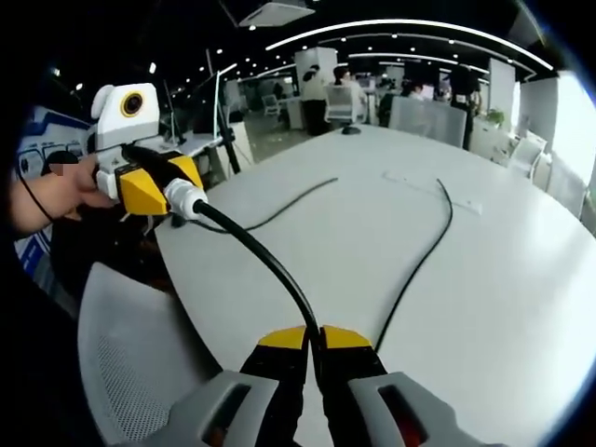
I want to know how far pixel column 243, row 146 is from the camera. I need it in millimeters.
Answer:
The camera is 1851mm from pixel column 243, row 146.
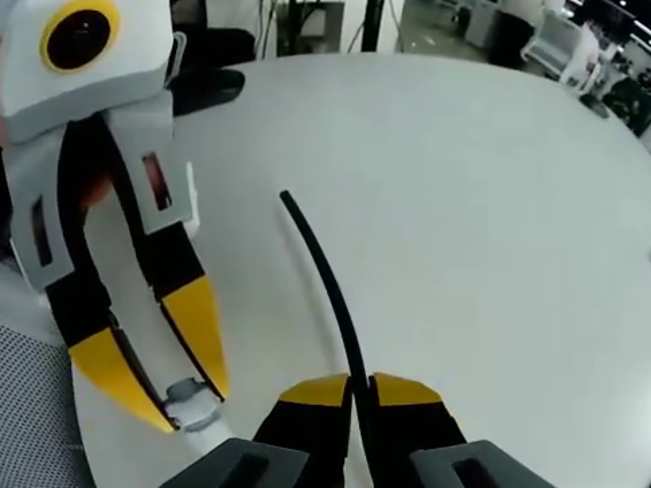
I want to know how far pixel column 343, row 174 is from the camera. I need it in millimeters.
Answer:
The camera is 212mm from pixel column 343, row 174.
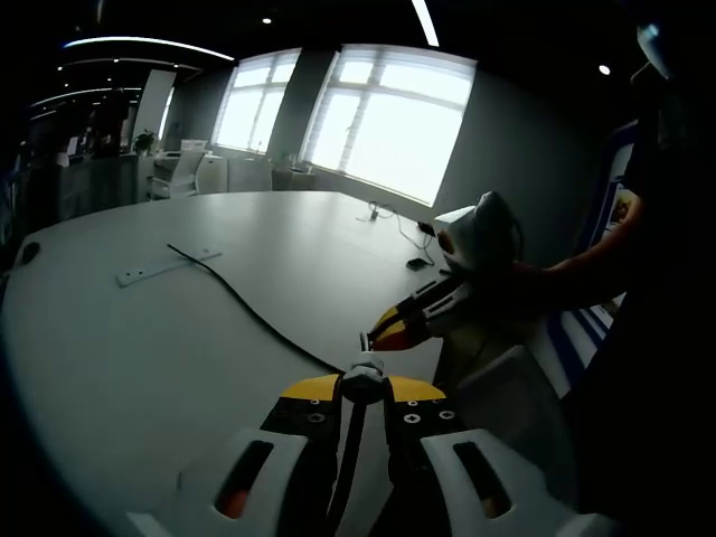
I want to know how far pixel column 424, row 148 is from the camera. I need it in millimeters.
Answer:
The camera is 2172mm from pixel column 424, row 148.
